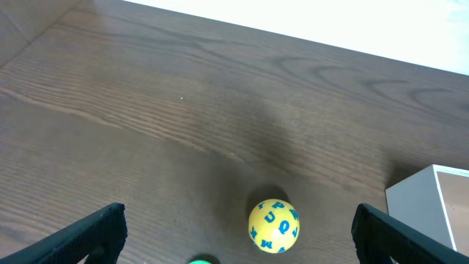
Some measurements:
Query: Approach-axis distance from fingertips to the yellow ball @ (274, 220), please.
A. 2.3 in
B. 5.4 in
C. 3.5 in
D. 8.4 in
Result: B. 5.4 in
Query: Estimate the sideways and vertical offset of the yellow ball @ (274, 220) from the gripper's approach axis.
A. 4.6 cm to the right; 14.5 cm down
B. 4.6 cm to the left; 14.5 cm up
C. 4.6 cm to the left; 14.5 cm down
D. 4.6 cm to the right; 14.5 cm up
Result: A. 4.6 cm to the right; 14.5 cm down
